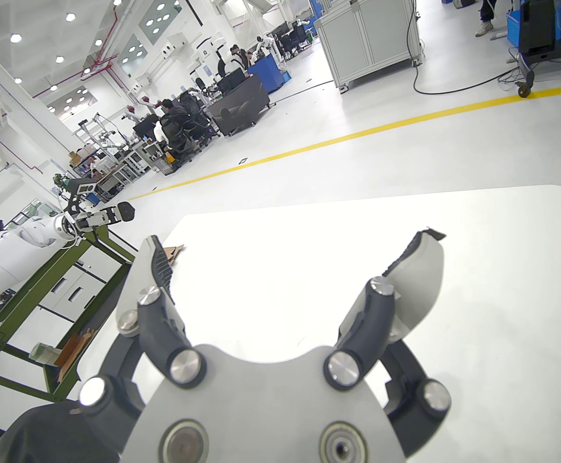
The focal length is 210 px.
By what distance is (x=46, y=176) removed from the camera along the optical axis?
15.146 feet

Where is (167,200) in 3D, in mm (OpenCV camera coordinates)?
(-1713, -363, 3328)

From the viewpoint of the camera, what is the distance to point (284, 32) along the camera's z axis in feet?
14.626

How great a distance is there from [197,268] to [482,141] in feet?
5.295

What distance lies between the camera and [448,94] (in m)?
1.554

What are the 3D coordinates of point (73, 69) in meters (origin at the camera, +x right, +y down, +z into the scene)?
(-5.659, -4.332, 5.314)

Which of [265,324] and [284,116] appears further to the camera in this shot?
[284,116]

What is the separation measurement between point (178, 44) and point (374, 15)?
5888 mm

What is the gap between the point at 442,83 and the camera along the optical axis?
1705 mm

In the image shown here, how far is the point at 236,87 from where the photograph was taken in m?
3.178

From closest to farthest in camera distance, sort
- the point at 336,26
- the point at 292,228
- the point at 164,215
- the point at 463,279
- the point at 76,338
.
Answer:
the point at 463,279, the point at 292,228, the point at 76,338, the point at 336,26, the point at 164,215

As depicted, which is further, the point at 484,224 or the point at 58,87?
the point at 58,87

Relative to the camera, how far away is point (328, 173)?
5.420 feet

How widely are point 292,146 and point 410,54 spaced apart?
1661 mm

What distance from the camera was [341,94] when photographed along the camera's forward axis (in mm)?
2699

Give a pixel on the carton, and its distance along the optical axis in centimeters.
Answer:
(174,251), 68.6 centimeters

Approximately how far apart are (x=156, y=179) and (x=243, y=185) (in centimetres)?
303.1

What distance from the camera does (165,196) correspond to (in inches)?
137.61
